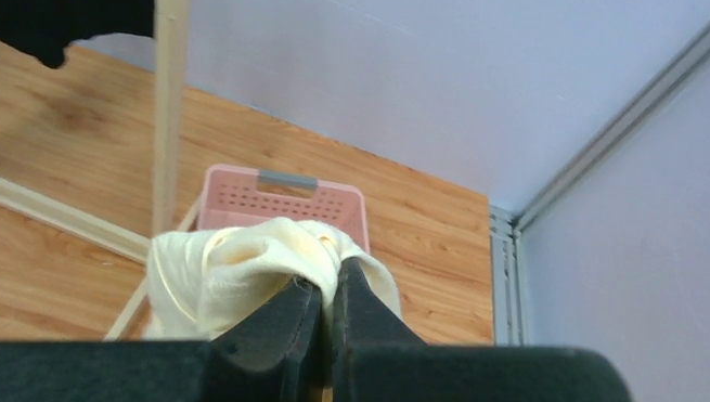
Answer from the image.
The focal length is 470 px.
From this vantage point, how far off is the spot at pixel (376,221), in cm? Approximately 73.4 centimetres.
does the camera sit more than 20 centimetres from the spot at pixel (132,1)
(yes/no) yes
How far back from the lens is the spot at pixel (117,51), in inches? Approximately 29.5 inches.
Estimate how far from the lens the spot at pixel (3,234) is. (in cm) The depth is 53.1 centimetres.
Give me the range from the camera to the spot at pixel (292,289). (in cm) It's roughly 10.6 centimetres from the lens.
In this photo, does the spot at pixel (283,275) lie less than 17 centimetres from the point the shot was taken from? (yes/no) yes
